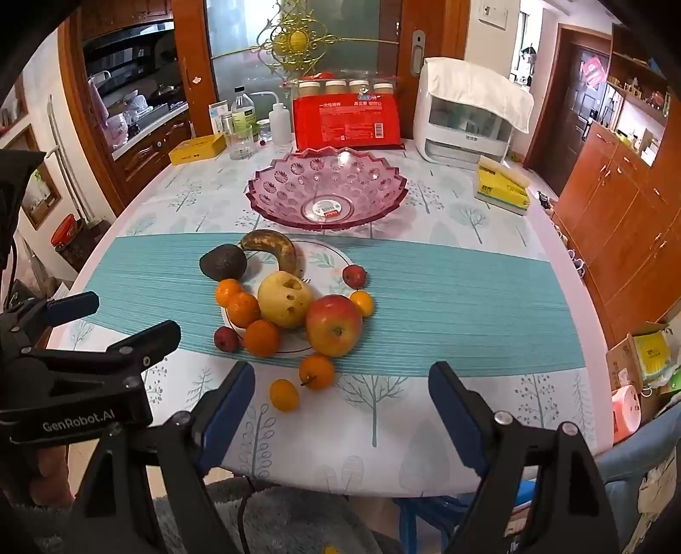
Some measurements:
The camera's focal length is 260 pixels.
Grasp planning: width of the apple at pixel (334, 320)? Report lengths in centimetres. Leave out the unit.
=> 6.0
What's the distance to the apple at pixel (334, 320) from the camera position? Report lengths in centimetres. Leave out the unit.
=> 27.1
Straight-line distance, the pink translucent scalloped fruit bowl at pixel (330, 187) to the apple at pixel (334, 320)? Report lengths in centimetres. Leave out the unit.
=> 33.3
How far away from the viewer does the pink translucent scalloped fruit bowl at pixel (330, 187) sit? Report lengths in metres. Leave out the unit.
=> 0.499
